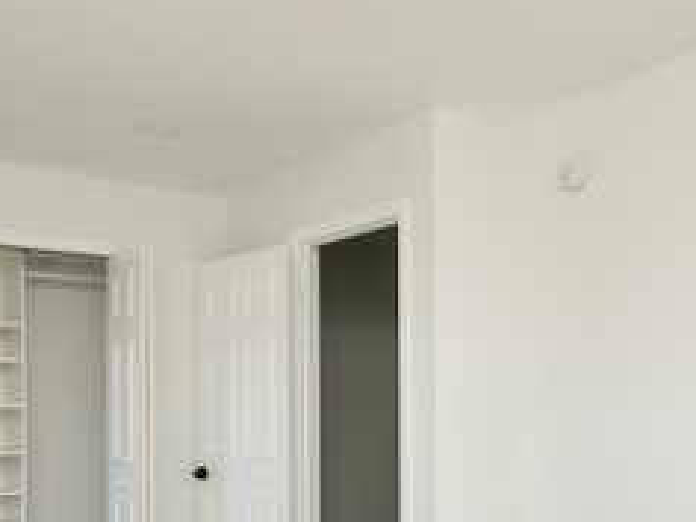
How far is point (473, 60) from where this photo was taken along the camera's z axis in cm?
326

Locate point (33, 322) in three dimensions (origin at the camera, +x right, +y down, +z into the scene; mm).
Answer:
(-1857, 385, 5173)

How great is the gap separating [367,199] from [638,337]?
4.55 ft

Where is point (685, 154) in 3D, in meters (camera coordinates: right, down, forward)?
(1.18, -0.35, 3.16)

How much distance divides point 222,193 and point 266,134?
115 cm

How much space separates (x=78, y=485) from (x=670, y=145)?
383cm

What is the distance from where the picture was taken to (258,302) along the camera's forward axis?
14.8ft

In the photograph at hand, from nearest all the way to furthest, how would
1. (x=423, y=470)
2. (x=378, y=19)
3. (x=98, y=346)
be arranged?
(x=378, y=19), (x=423, y=470), (x=98, y=346)

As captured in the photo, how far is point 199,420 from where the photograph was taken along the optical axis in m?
4.89

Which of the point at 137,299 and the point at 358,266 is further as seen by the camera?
the point at 358,266

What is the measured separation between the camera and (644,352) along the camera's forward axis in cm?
321

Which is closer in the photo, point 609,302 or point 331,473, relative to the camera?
point 609,302

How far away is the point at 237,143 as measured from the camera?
422 cm

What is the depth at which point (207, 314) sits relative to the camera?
192 inches

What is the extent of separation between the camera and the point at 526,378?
12.1 feet

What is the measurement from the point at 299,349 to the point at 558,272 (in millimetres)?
1350

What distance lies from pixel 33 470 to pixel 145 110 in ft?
8.07

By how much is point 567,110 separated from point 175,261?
2.40 m

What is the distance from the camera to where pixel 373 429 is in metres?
5.37

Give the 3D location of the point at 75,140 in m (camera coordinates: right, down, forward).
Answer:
(-1.27, -0.54, 4.19)

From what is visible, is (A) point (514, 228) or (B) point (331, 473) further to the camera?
(B) point (331, 473)

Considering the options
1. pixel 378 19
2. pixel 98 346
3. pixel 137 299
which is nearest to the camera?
pixel 378 19

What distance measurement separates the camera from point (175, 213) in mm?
5078
